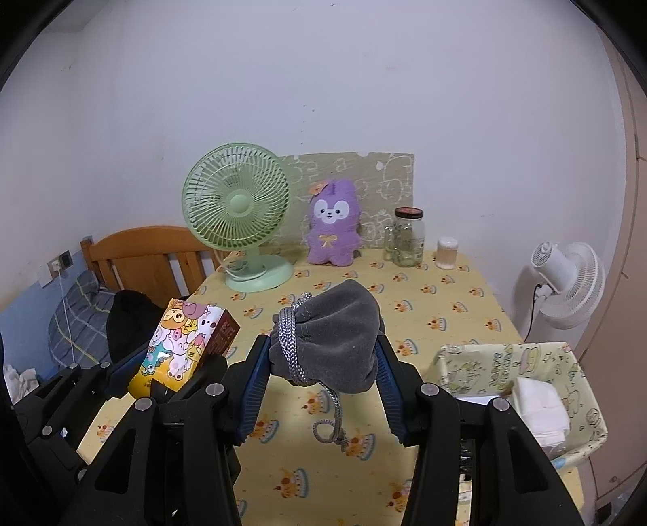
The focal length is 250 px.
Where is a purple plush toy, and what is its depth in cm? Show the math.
Pixel: (333, 238)
Opposite edges: (310, 222), (358, 222)
Size in the image = 358 − 310 = 48 px
Physical size ≈ 12.3 cm
Depth = focal length × physical size / size in the image = 250 × 12.3 / 48 = 64.1 cm
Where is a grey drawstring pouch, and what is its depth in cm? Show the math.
Pixel: (340, 324)
Opposite edges: (296, 341), (378, 334)
Size in the image = √((378 − 296)² + (341 − 334)²) = 82 px
Physical size ≈ 3.6 cm
Depth = focal length × physical size / size in the image = 250 × 3.6 / 82 = 11.0 cm
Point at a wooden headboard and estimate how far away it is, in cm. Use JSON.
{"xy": [138, 253], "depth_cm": 82.1}
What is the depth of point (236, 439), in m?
0.063
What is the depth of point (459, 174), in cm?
58.2
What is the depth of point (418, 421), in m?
0.065
